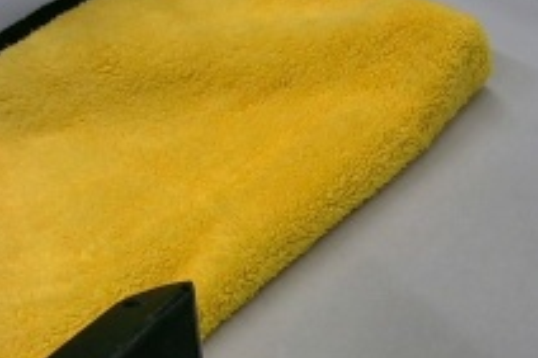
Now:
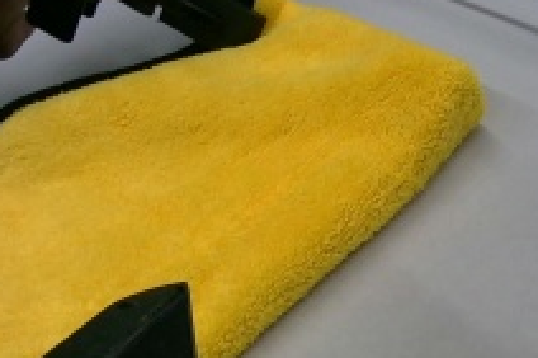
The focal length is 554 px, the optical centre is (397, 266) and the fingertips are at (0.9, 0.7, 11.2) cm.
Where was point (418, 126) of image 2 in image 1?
[425, 82]
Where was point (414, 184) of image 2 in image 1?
[419, 140]
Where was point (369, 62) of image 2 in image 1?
[374, 14]
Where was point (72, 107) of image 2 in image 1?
[50, 54]
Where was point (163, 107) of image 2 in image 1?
[150, 52]
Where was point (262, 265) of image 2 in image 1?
[263, 217]
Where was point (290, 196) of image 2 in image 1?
[292, 150]
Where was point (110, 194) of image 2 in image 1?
[103, 146]
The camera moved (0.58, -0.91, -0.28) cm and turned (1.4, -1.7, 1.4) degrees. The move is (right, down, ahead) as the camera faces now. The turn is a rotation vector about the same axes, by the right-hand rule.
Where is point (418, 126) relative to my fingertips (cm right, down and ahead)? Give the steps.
Same point in image 1: (425, 82)
Lens distortion: small
Corrected for the turn = (425, 82) rotated by (-1.4, 1.7, -1.4) degrees = (437, 96)
Shift in y = 96 − 126 = -30 px
Pixels from centre = 96 − 266 = -170 px
Depth = (focal length × move down − pixels from centre × move ahead) / shift = (554 × (-0.91) − (-170) × (-0.28)) / (-30) = (-504.14 − 47.6) / (-30) = -551.74 / (-30) = 18.4 cm
Right of the camera = (x − centre x) × depth / focal length = (418 − 397) × 18.4 / 554 = 0.7 cm
Down from the camera = (y − centre y) × depth / focal length = (126 − 266) × 18.4 / 554 = -4.6 cm
From the fingertips = (right, down, depth) − fingertips = (0.7, -4.6, 18.4) − (0.9, 0.7, 11.2) = (-0.2, -5.3, 7.2) cm
Between the fingers? no
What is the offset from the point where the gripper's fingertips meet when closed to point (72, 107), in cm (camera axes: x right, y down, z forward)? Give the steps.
Same point in image 1: (50, 54)
Lens distortion: small
Corrected for the turn = (50, 54) rotated by (-1.4, 1.7, -1.4) degrees = (71, 81)
Shift in y = 81 − 107 = -26 px
Pixels from centre = 81 − 266 = -185 px
Depth = (focal length × move down − pixels from centre × move ahead) / shift = (554 × (-0.91) − (-185) × (-0.28)) / (-26) = (-504.14 − 51.8) / (-26) = -555.94 / (-26) = 21.4 cm
Right of the camera ≈ -12.7 cm
Down from the camera ≈ -6.2 cm
From the fingertips = (right, down, depth) − fingertips = (-12.7, -6.2, 21.4) − (0.9, 0.7, 11.2) = (-13.6, -6.9, 10.2) cm
Between the fingers? no
